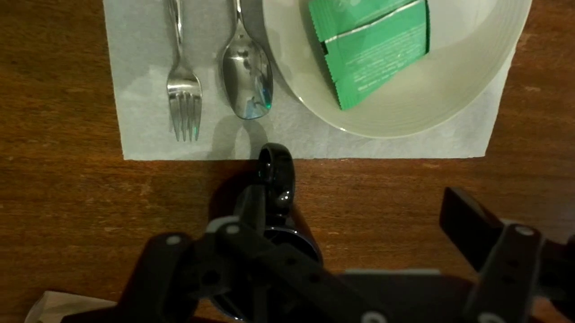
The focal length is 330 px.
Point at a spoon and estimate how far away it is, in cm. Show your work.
Position in the image: (246, 67)
Opposite edges: (222, 62), (266, 56)
Apparent span = √((266 - 222)² + (62 - 56)²) = 44 px
Physical span ≈ 3.3 cm
Depth = focal length × physical span / apparent span = 330 × 3.3 / 44 = 24.8 cm
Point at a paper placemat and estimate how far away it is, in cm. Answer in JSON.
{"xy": [234, 137], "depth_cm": 28.4}
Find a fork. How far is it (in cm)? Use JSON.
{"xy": [184, 86], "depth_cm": 25.5}
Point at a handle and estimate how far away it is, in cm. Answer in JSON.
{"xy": [176, 18], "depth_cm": 23.8}
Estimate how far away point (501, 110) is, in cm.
33.6
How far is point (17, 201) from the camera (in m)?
0.267
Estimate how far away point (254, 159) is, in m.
0.298
